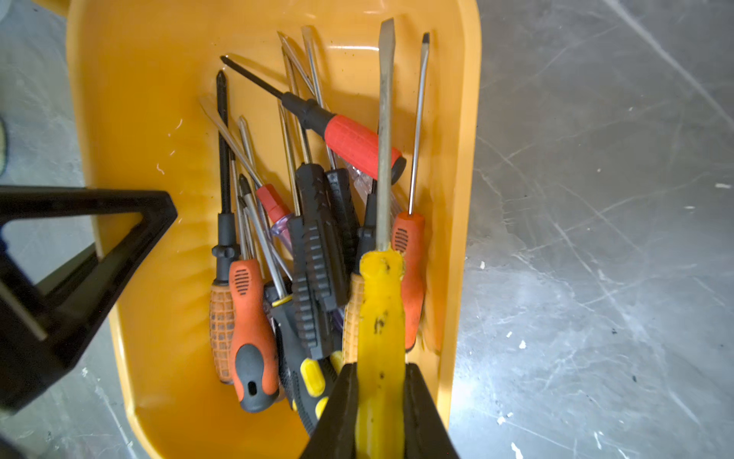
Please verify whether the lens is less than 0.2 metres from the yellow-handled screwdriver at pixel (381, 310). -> yes
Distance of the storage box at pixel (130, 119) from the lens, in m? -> It's 0.135 metres away.
